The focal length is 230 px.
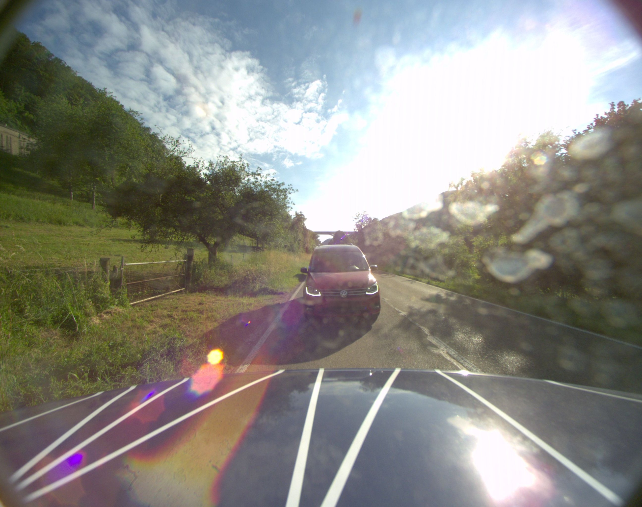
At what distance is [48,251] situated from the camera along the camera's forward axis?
12859mm

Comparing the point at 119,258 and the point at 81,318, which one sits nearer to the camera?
the point at 81,318

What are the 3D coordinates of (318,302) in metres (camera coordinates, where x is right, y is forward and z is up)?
(-0.09, 4.85, -1.00)

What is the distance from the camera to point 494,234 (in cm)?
1475

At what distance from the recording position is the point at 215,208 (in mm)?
11734

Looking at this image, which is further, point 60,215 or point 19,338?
point 60,215

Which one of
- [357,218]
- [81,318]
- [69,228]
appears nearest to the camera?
[81,318]

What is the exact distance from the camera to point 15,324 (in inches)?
146

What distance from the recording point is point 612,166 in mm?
6785

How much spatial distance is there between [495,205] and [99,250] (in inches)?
991

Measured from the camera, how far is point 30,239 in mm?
14618

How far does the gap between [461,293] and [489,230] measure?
372 inches

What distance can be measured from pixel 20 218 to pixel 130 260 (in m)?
14.3

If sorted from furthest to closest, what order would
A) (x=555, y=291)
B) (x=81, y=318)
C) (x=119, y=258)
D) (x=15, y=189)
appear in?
(x=15, y=189)
(x=119, y=258)
(x=555, y=291)
(x=81, y=318)

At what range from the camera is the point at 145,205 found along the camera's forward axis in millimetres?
11645

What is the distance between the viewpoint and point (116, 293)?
18.0ft

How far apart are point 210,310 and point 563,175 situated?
13.5 meters

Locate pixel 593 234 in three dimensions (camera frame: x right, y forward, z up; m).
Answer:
(8.23, 6.85, 0.67)

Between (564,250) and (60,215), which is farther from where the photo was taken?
(60,215)

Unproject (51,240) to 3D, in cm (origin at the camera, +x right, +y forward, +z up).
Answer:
(-1847, 1540, 104)

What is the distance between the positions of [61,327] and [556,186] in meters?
13.4

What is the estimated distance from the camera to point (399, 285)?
36.4 feet

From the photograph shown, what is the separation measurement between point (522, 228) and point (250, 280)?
11.1 metres
